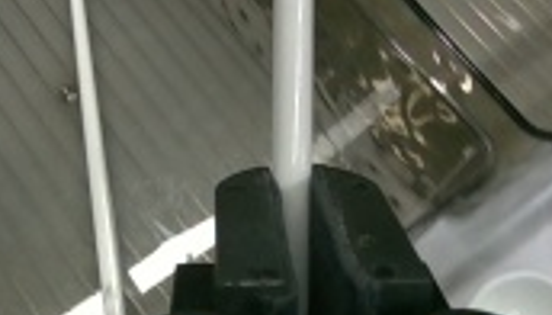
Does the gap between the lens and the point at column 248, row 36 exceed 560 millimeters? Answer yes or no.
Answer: No
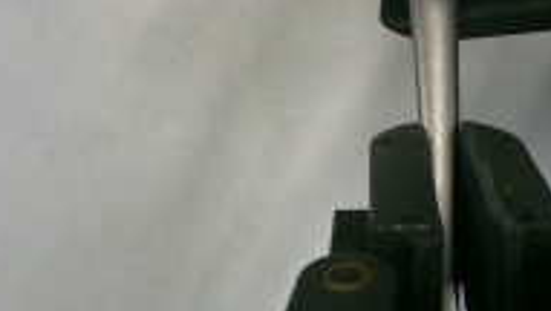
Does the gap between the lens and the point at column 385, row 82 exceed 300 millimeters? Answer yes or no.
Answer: No
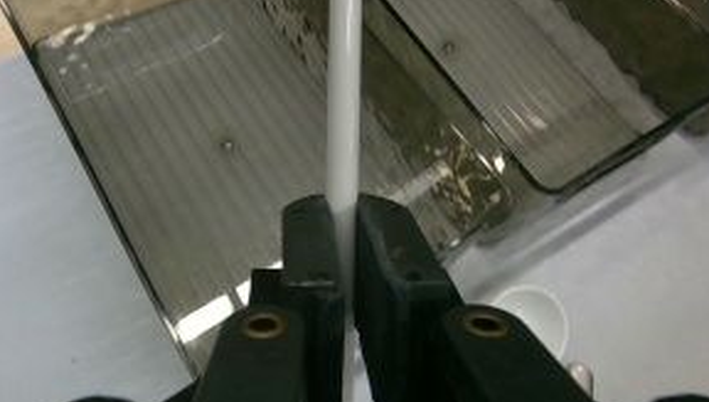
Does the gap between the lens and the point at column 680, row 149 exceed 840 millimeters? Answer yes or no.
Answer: No
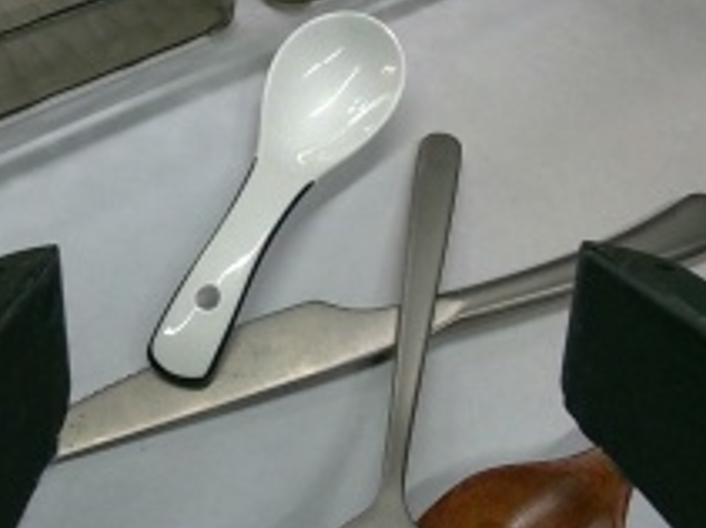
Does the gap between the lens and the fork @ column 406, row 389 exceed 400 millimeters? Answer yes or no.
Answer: No
